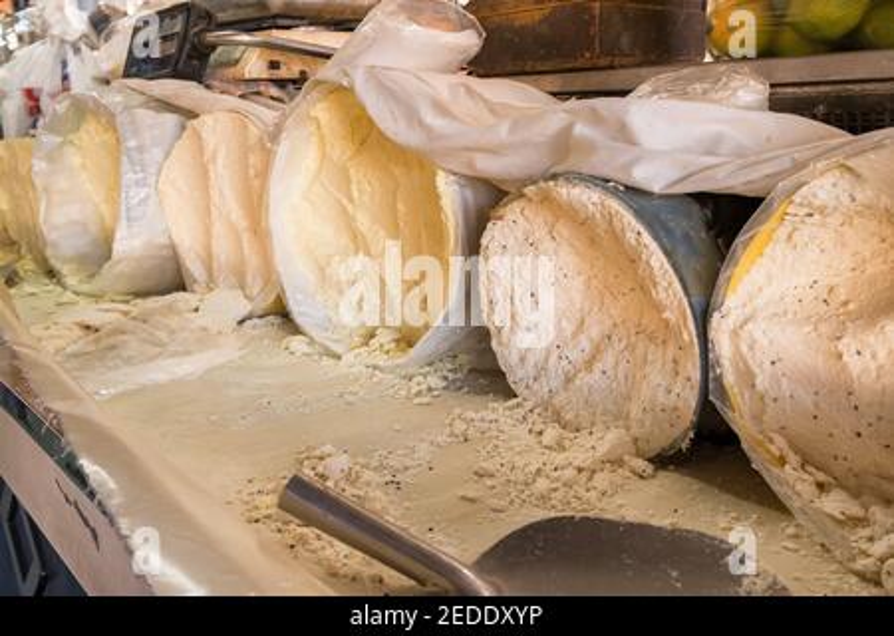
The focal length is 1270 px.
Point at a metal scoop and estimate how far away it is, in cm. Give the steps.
Pixel: (535, 553)
Opposite edges: (281, 505), (781, 589)
Size in pixels = sqrt((781 - 281)**2 + (589 - 505)**2) = 507 px
True size ~ 27.0 cm
Depth = focal length * true size / size in pixels = 1270 * 27.0 / 507 = 67.6 cm
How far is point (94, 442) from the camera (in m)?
0.750
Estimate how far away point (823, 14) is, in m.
0.882
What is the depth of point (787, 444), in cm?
73.3
